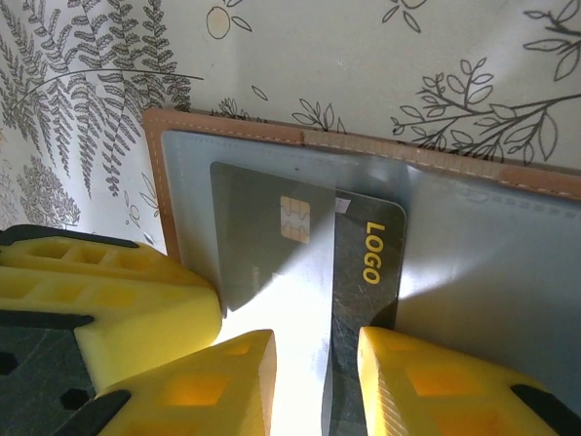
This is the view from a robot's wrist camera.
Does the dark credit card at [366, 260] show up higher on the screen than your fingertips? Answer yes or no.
Yes.
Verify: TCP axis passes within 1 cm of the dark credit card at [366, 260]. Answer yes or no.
No.
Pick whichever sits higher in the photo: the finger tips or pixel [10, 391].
The finger tips.
